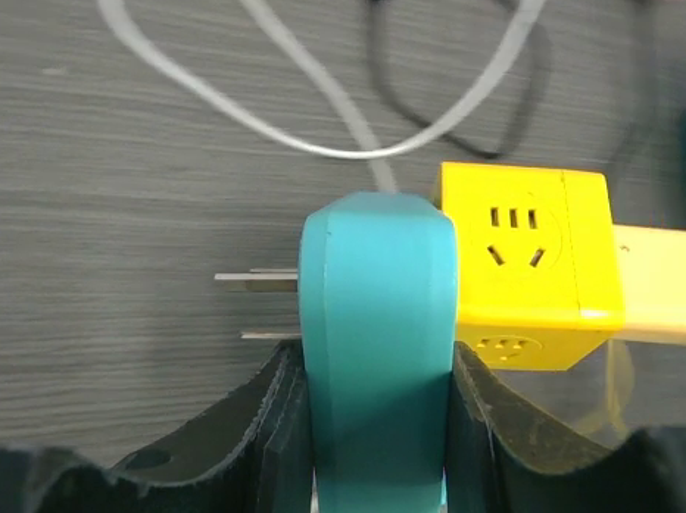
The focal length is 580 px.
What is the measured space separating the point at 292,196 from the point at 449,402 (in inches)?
7.13

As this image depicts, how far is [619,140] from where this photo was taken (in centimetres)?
38.3

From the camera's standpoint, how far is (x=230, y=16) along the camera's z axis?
0.967ft

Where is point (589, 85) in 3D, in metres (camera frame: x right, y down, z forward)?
(0.168, -0.116, 0.385)

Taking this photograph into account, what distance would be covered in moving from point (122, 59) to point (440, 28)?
181mm

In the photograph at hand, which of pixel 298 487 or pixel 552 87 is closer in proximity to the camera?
pixel 298 487

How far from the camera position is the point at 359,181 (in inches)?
11.71

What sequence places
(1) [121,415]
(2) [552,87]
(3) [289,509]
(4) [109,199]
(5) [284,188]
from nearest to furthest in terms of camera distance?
(3) [289,509]
(1) [121,415]
(4) [109,199]
(5) [284,188]
(2) [552,87]

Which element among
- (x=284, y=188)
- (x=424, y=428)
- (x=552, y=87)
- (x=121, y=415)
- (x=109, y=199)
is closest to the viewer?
(x=424, y=428)

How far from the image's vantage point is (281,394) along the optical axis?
0.11 metres

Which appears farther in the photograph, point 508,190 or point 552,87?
point 552,87

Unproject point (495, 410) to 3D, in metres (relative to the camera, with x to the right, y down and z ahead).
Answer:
(0.026, 0.026, 0.094)

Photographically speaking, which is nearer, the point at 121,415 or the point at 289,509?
the point at 289,509

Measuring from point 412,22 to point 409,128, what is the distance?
0.228 feet

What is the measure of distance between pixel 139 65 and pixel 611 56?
0.32 metres

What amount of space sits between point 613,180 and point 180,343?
0.29 meters

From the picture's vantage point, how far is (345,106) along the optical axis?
1.001 ft

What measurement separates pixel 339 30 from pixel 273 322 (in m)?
0.16

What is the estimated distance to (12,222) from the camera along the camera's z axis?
0.771ft

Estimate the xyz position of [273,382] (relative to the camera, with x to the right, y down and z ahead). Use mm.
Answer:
(-13, 25, 113)

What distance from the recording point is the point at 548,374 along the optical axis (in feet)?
1.02

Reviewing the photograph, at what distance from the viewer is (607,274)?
0.18 meters

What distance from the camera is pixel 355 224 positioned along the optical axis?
114 mm
